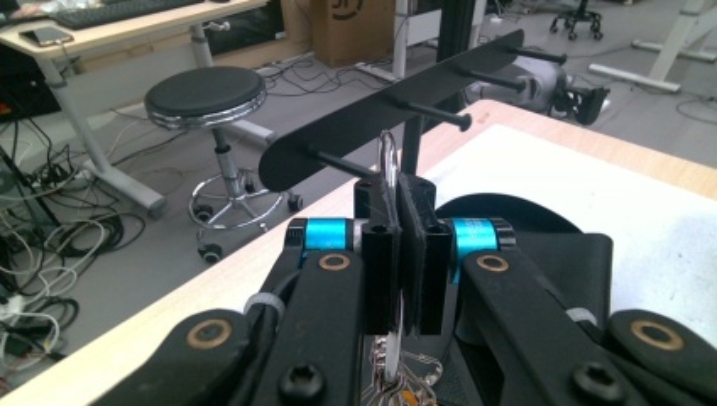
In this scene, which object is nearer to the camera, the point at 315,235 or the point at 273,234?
the point at 315,235

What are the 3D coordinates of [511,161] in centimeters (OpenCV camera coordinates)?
(20.3, -5.3, 48.0)

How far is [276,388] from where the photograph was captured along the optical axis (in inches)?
1.83

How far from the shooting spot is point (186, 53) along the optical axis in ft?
5.037

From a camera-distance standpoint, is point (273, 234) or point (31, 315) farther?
point (31, 315)

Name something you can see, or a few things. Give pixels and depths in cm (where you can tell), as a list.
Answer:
- metal key ring (389,164)
- black peg rack (398,114): 19.6 cm

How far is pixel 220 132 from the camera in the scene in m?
1.054

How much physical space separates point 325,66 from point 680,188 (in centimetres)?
229.3

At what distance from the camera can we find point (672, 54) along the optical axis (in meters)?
2.058

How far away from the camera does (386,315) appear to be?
8.8 centimetres

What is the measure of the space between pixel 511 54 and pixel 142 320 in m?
0.372

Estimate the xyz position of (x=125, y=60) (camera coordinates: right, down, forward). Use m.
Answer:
(-0.876, -0.537, 1.377)

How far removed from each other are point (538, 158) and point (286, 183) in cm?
42.8

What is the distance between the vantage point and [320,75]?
234.9 cm

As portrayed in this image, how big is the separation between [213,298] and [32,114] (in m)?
2.296

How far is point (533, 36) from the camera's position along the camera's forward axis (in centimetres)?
290.2

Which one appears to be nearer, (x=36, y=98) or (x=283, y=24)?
(x=36, y=98)

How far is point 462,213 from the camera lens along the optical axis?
1.237 feet
